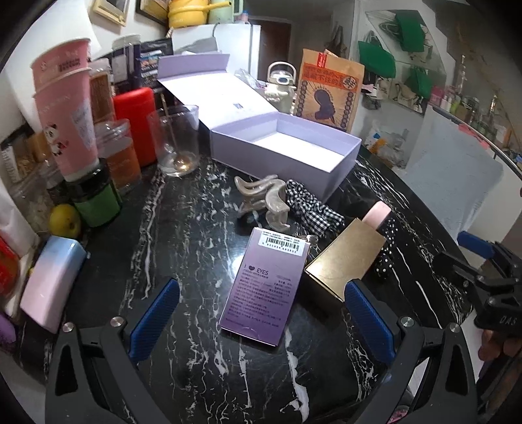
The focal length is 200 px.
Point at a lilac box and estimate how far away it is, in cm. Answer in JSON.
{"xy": [232, 111], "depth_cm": 37.3}
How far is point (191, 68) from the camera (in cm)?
37.6
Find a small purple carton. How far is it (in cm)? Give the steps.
Pixel: (260, 301)
Edges: (236, 275), (294, 295)
Apparent size = sqrt((294 - 236)^2 + (295 - 275)^2) = 61 px
True size: about 4.9 cm
Depth = focal length * true size / apparent size = 200 * 4.9 / 61 = 16.1 cm
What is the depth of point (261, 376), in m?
0.124
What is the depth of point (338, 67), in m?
0.336
